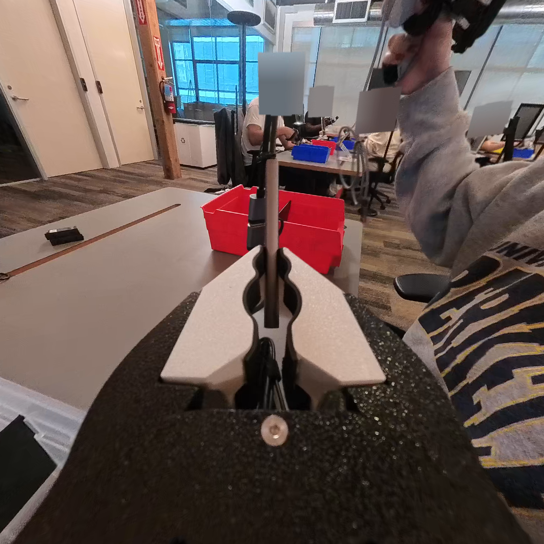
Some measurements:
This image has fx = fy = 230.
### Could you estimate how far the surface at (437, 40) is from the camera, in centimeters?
31.4 centimeters

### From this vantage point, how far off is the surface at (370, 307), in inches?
57.7 inches

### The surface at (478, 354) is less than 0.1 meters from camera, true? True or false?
False

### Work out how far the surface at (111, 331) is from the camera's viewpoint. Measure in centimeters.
31.8 centimeters

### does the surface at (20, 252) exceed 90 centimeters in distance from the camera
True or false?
False

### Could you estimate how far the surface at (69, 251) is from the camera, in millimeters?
479 millimeters

